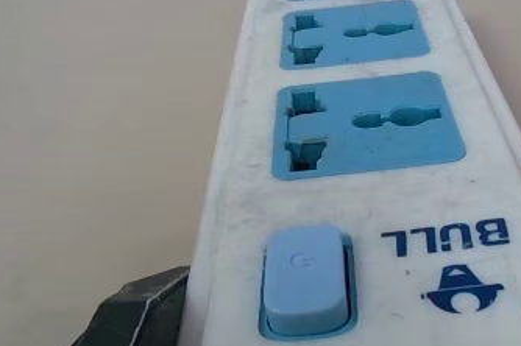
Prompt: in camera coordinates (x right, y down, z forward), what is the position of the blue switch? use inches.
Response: [-0.1, 0.3, 3.0]

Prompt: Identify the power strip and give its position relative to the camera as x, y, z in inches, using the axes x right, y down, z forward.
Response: [0.3, 0.5, 3.0]

